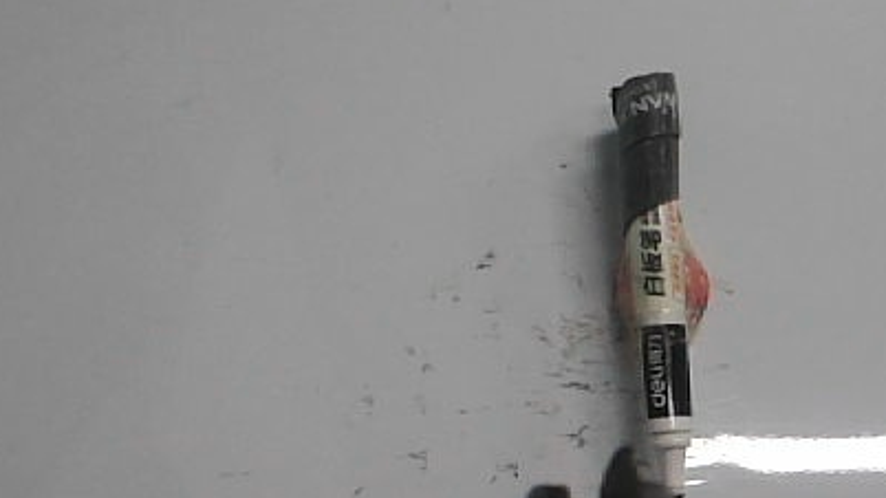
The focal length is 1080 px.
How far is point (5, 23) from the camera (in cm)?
36.0
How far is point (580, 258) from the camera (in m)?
0.353
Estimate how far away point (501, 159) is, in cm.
35.8
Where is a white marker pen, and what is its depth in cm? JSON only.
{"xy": [662, 280], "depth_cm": 32.5}
